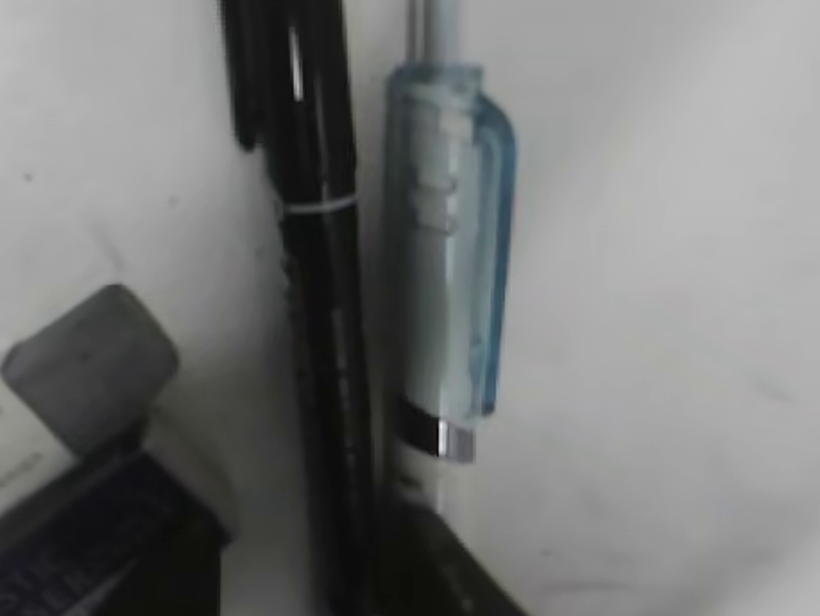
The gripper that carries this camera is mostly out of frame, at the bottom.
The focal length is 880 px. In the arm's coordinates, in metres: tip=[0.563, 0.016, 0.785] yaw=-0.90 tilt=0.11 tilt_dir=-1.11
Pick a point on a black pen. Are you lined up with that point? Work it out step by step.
Black pen: at (321, 391)
Going straight down, the gripper lands at: (295, 545)
Error right in the picture: about 0.002 m
Error up in the picture: about 0.029 m
Picture right, in the arm's axes = (cos(yaw), sin(yaw)) = (cos(-0.90), sin(-0.90)) = (0.622, -0.783)
Picture up, in the arm's axes = (-sin(yaw), cos(yaw)) = (0.783, 0.622)
Move = error right * picture right + error up * picture up = 0.002 * (0.622, -0.783) + 0.029 * (0.783, 0.622) = (0.024, 0.016) m
Goal = tip + move = (0.563, 0.016) + (0.024, 0.016) = (0.587, 0.032) m
Length of the move = sqrt(0.024^2 + 0.016^2) = 0.029 m
Lined up (within 0.02 m)? 0.029 >= 0.02, so no
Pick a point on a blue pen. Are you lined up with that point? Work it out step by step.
Blue pen: at (446, 283)
Going straight down, the gripper lands at: (295, 545)
Error right in the picture: about 0.019 m
Error up in the picture: about 0.041 m
Picture right, in the arm's axes = (cos(yaw), sin(yaw)) = (cos(-0.90), sin(-0.90)) = (0.622, -0.783)
Picture up, in the arm's axes = (-sin(yaw), cos(yaw)) = (0.783, 0.622)
Move = error right * picture right + error up * picture up = 0.019 * (0.622, -0.783) + 0.041 * (0.783, 0.622) = (0.044, 0.011) m
Goal = tip + move = (0.563, 0.016) + (0.044, 0.011) = (0.607, 0.027) m
Length of the move = sqrt(0.044^2 + 0.011^2) = 0.045 m
Lined up (within 0.02 m)? 0.045 >= 0.02, so no
